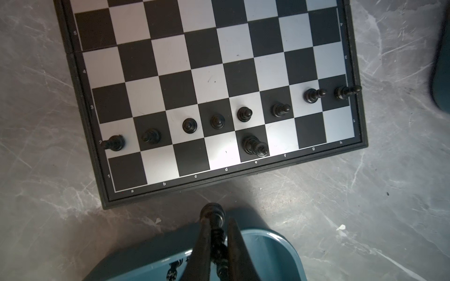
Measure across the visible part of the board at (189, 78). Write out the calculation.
Actual size ≈ 31.4 cm
Endpoints: (78, 104), (353, 41)
Size in the image = √((353 − 78)² + (104 − 41)²) = 282 px
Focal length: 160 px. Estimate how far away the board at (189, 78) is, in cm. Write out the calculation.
Depth = focal length × actual size ÷ size in the image = 160 × 31.4 ÷ 282 = 17.8 cm
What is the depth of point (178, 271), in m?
0.200
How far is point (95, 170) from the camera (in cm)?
17.0
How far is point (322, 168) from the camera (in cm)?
21.2
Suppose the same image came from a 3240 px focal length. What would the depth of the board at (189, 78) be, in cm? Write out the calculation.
Depth = focal length × actual size ÷ size in the image = 3240 × 31.4 ÷ 282 = 360.8 cm
